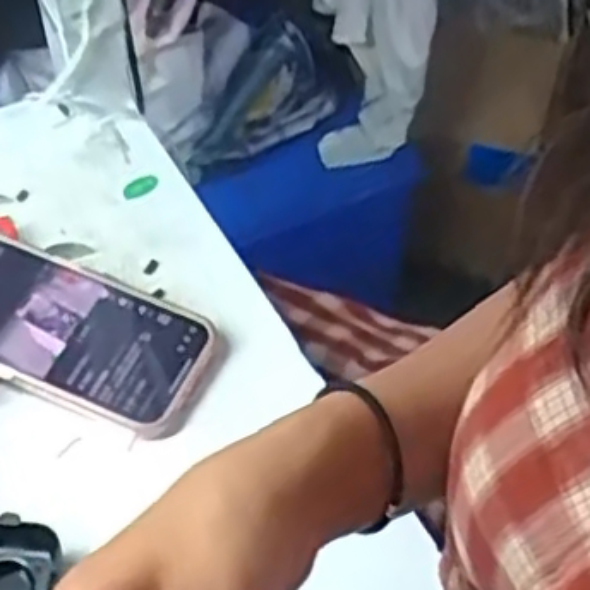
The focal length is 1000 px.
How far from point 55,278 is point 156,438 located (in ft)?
0.362

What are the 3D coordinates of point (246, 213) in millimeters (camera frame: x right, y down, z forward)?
(-55, -87, 1119)

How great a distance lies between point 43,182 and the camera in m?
0.612

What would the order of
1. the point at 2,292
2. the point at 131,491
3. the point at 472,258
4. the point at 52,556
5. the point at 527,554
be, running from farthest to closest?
the point at 472,258 → the point at 2,292 → the point at 131,491 → the point at 52,556 → the point at 527,554

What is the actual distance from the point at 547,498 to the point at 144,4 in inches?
29.41

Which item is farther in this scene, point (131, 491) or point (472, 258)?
point (472, 258)

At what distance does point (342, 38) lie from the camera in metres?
1.065

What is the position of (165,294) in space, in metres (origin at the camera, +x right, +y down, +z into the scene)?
(-0.072, 0.000, 0.551)

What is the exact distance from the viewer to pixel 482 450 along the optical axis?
11.64 inches

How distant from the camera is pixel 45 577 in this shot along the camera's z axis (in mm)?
426

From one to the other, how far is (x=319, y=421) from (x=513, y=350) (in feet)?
0.218

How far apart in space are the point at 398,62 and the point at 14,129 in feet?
1.725

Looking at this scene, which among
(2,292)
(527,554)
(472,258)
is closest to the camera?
(527,554)

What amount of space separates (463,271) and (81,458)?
98.3 centimetres

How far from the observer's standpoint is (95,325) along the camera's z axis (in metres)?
0.519

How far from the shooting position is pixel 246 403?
1.684 feet

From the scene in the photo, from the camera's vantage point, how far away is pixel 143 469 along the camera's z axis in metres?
0.486

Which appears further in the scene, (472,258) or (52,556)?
(472,258)

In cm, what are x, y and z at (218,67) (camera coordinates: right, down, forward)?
(-8.0, -22.9, 106.0)

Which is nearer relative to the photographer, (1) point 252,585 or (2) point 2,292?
(1) point 252,585

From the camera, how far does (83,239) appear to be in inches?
22.84

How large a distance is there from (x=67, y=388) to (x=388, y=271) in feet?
2.623

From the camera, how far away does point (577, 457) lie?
268mm
